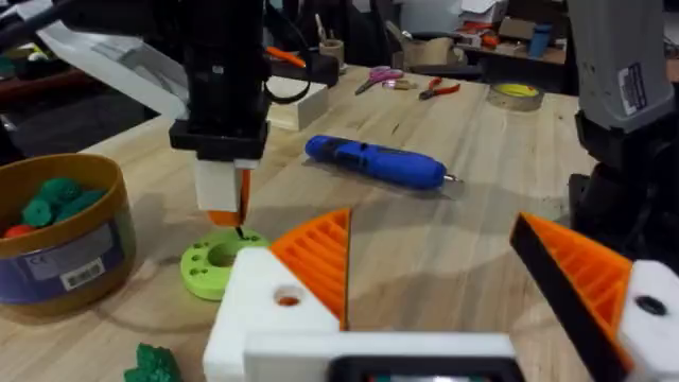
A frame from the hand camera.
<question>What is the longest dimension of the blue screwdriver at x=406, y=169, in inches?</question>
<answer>approx. 8.8 in</answer>
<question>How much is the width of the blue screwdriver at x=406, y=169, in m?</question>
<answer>approx. 0.043 m</answer>
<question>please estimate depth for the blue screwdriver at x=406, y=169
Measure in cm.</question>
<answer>approx. 50.6 cm</answer>
